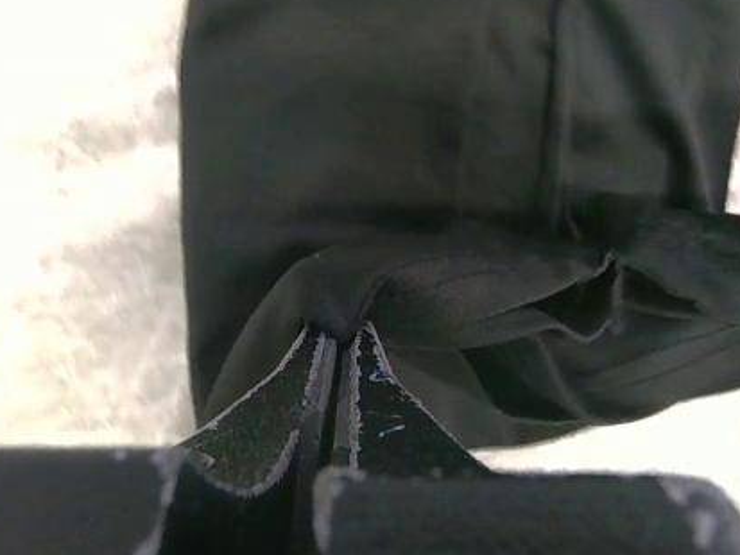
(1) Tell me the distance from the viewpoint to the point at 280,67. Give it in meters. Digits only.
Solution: 0.224
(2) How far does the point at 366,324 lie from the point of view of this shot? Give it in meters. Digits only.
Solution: 0.137
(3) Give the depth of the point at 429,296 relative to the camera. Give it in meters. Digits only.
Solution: 0.152
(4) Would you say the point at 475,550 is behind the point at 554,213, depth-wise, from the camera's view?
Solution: no
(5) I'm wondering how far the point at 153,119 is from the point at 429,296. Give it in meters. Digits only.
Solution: 0.115
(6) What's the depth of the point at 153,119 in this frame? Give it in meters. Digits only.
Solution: 0.216
